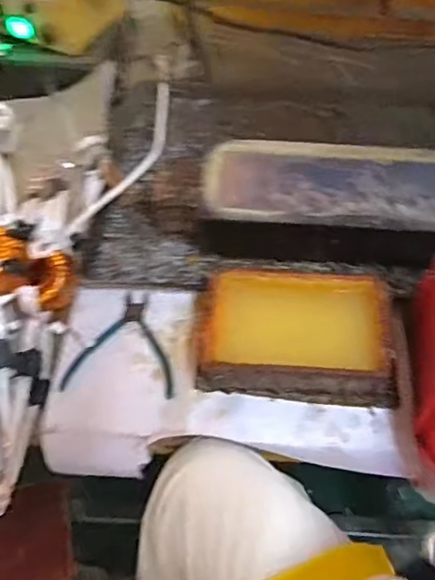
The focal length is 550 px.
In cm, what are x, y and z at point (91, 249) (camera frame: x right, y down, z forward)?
(-15.8, -4.8, 76.3)

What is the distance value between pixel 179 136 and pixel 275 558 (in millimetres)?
657

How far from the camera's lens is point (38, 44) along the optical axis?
3.164 feet

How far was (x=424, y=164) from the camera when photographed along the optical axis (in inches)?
27.71

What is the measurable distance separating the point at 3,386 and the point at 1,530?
0.566 feet

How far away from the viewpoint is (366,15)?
102.7 cm

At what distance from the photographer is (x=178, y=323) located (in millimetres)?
686

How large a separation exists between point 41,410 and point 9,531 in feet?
0.485

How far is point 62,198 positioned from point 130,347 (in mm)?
215

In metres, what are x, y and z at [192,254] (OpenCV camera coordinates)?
(-0.028, -0.042, 0.743)

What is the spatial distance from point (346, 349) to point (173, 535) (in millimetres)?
271

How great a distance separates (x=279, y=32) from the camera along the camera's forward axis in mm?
1055

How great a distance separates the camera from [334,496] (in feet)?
4.228

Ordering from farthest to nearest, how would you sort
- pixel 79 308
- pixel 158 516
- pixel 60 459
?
1. pixel 79 308
2. pixel 60 459
3. pixel 158 516

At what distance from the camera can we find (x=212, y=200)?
69.7 cm

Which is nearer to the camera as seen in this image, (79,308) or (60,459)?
(60,459)

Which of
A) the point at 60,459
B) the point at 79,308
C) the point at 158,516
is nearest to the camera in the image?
the point at 158,516

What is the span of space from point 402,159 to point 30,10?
61.5cm

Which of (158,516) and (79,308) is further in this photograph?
(79,308)

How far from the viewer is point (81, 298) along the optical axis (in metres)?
0.712

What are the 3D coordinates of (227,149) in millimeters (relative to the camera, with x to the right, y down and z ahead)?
(18, -178, 741)

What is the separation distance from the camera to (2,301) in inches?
26.03
